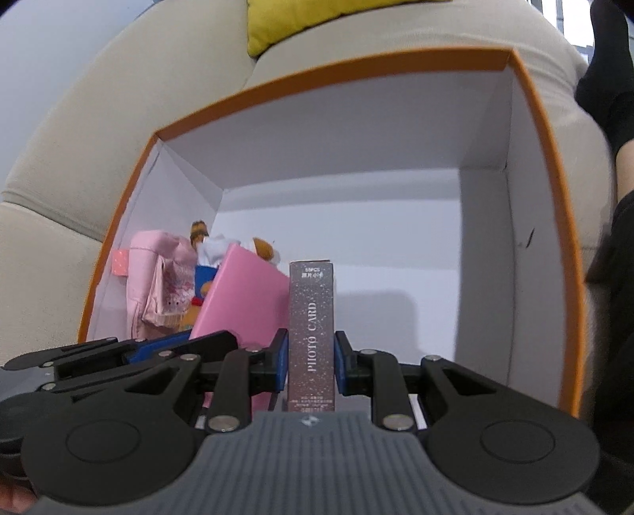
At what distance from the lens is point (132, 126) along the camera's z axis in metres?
0.343

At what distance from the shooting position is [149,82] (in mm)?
357

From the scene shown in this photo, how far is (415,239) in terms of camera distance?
0.646ft

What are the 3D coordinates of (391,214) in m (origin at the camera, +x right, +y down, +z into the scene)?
(0.058, -0.035, 0.211)

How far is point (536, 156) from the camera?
0.308 ft

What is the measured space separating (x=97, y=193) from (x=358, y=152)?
337 mm

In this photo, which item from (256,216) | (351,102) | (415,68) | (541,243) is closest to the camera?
(541,243)

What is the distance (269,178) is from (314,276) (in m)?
0.161

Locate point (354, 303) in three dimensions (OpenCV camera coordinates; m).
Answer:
(0.028, 0.028, 0.203)

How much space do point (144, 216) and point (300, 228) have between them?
13.9 centimetres

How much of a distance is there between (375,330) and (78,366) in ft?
0.620

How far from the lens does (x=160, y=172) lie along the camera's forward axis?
0.240 m

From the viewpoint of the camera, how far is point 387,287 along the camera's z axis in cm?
19.6

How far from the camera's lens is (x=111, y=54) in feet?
1.011

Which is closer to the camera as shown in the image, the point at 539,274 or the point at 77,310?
the point at 539,274

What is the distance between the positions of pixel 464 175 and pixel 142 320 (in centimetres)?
26.2

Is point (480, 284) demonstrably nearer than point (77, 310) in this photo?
Yes

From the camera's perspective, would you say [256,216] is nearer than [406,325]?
No

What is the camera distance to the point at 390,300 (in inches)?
7.55

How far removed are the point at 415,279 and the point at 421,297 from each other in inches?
0.50

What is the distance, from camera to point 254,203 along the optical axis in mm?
280

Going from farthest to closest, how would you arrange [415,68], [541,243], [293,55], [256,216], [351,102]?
[293,55] → [256,216] → [351,102] → [415,68] → [541,243]

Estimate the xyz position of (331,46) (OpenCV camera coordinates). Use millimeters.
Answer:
(28, -334, 369)
